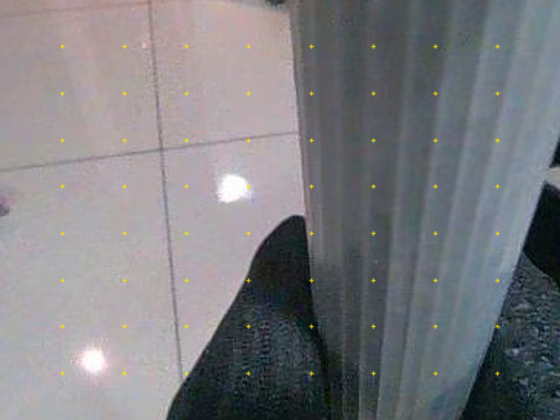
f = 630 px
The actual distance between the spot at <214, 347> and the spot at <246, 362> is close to 0.5 centimetres.
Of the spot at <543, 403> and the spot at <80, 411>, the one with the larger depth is the spot at <80, 411>.
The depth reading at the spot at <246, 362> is 6.5 centimetres.
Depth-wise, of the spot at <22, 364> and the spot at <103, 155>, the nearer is the spot at <22, 364>.
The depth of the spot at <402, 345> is 6.2 centimetres.
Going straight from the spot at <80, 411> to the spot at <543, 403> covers 88.8 centimetres.
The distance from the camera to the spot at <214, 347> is 6.9 centimetres.
